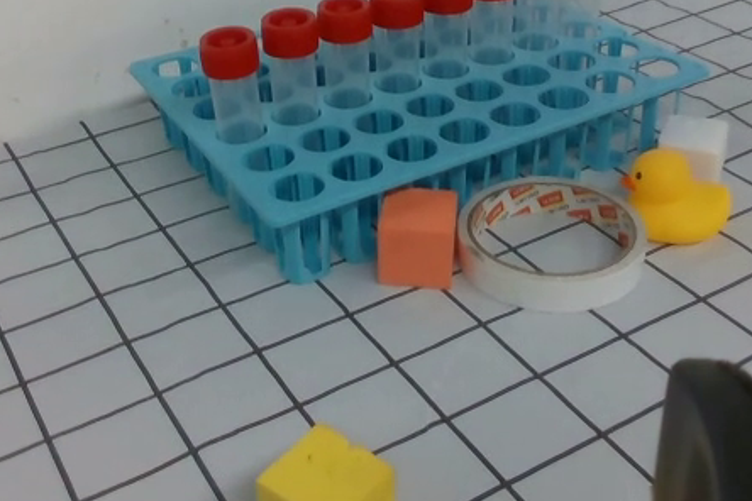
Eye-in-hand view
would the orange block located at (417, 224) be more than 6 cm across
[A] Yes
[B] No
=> [B] No
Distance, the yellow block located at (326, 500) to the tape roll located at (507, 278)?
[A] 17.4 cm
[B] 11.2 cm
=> [A] 17.4 cm
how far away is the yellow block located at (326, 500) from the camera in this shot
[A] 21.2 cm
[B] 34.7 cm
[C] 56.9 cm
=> [B] 34.7 cm
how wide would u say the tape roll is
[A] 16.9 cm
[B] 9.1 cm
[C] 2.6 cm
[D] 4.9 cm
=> [B] 9.1 cm
